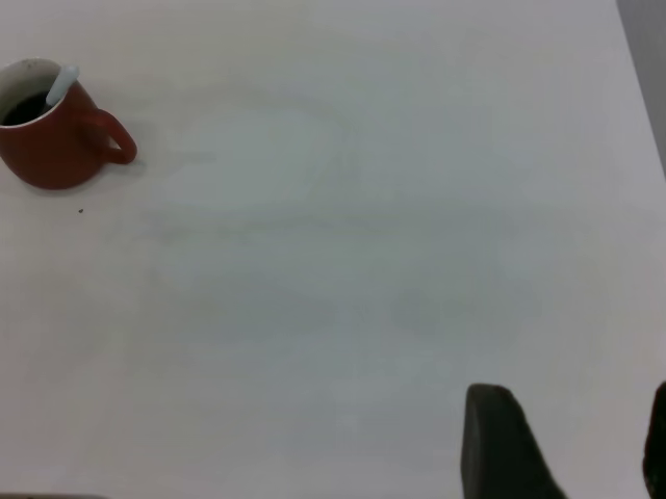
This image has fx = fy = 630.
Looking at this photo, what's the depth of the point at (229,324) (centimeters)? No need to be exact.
Around 51 cm.
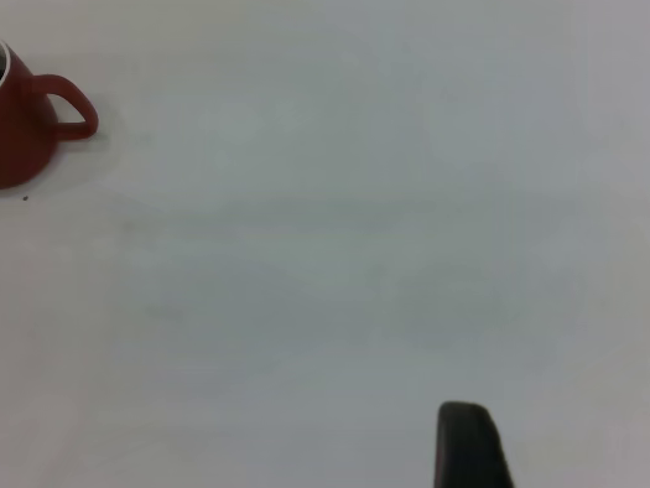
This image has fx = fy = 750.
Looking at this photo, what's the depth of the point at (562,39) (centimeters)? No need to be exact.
Around 63 cm.
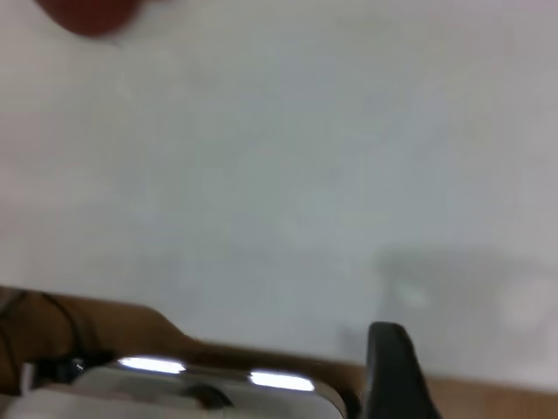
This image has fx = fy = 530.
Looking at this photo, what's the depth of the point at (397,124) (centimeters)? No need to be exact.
Around 46 cm.
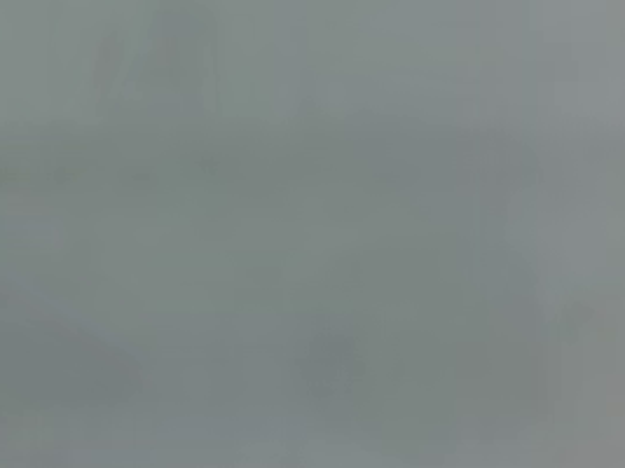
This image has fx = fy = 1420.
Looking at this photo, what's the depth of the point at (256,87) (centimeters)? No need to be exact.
Around 57 cm.
